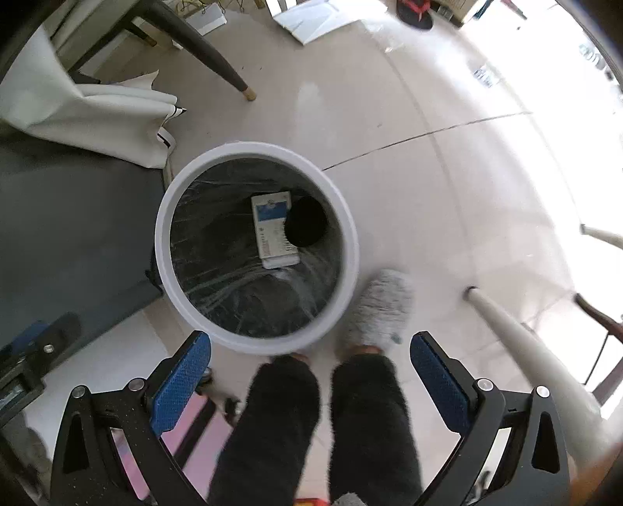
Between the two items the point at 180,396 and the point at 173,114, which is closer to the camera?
the point at 180,396

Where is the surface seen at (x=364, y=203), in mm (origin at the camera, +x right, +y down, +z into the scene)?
(106, -119, 451)

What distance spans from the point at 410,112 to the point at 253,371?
0.718m

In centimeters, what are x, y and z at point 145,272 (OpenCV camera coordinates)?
(-36.2, 1.8, 43.7)

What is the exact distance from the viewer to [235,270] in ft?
1.264

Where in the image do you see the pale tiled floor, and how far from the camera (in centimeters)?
(428,194), 43.1 centimeters

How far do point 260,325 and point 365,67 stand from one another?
0.530 meters

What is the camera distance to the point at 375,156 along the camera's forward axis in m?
0.424

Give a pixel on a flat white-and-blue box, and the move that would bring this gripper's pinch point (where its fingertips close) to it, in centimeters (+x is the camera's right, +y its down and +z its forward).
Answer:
[273, 233], offset (-6.5, -9.0, 28.4)

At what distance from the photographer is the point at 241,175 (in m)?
0.295

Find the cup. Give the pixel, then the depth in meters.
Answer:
(305, 221), 0.383 meters

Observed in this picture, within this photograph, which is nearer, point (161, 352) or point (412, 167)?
point (412, 167)

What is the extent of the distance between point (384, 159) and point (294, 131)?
0.607ft

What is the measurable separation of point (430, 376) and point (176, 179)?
0.283m

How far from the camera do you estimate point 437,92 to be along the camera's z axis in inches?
14.24

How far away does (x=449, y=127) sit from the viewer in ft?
1.256

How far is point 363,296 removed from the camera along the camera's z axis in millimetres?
494

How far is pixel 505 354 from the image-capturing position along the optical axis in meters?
0.507

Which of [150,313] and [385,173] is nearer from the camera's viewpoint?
[385,173]

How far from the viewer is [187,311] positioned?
0.266 meters
